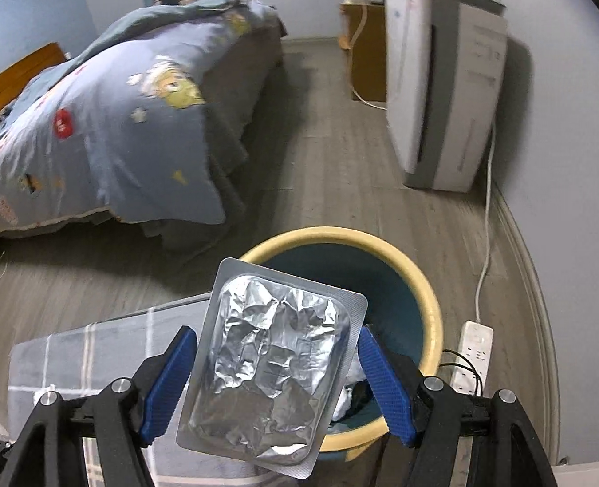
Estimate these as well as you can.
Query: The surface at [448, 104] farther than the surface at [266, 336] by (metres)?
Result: About 0.418 meters.
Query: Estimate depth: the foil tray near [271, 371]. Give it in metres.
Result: About 0.107 meters.
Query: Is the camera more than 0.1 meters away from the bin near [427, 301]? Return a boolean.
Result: True
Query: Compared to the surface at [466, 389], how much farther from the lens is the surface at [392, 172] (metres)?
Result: About 0.419 meters.
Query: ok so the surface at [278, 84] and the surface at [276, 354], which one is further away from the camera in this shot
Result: The surface at [278, 84].
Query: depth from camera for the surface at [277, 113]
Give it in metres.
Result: About 1.137 meters.
